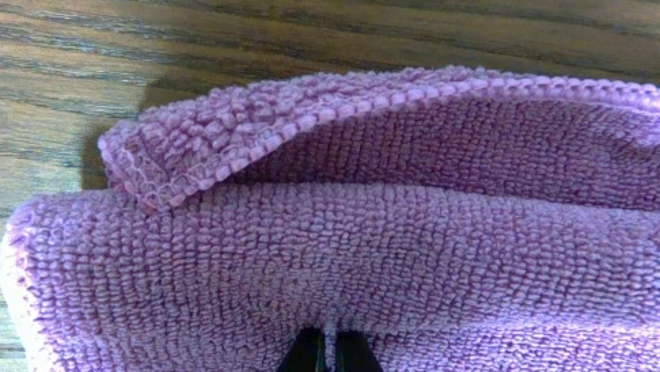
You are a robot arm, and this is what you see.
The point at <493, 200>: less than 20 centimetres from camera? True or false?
True

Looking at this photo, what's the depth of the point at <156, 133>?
~6.6 centimetres

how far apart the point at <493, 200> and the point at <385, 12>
~3.9 centimetres

